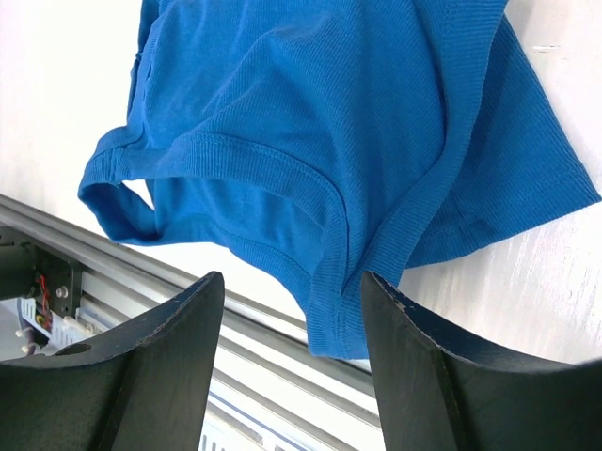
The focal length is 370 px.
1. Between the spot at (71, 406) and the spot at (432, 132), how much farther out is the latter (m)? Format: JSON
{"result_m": 0.126}
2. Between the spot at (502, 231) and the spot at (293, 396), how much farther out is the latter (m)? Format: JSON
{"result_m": 0.085}
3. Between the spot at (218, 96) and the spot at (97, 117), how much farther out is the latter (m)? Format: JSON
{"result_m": 0.158}
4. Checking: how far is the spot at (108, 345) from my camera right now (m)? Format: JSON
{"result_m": 0.076}
